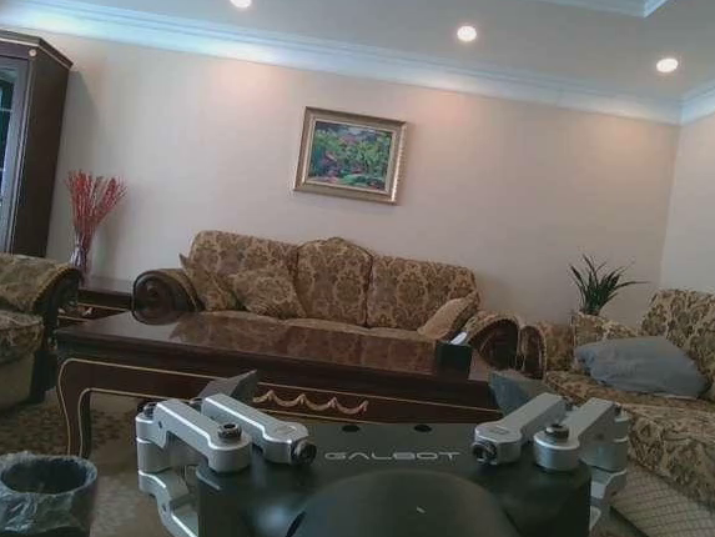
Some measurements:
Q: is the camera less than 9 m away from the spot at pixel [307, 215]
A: Yes
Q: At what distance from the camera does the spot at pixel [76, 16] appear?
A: 3.59 m
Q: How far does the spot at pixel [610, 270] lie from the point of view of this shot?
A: 3.85 m
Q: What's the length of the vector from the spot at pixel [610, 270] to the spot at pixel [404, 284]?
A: 1.72 m
